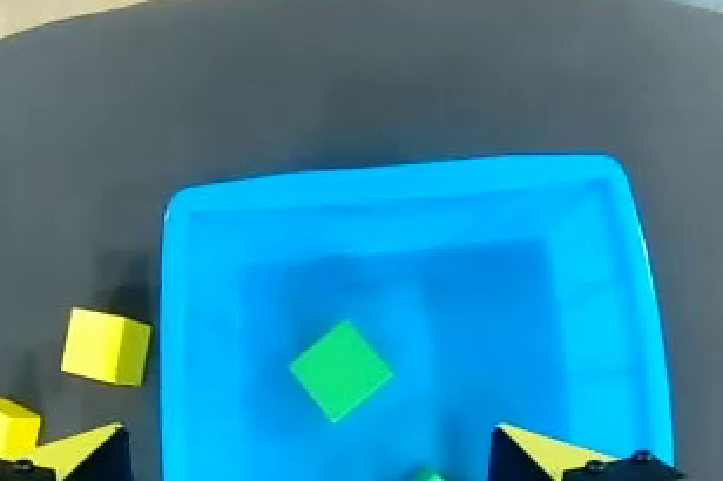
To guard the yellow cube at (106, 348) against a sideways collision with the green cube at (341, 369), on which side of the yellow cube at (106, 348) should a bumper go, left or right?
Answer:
Right.
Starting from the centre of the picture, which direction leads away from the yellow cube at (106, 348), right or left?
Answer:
Right.
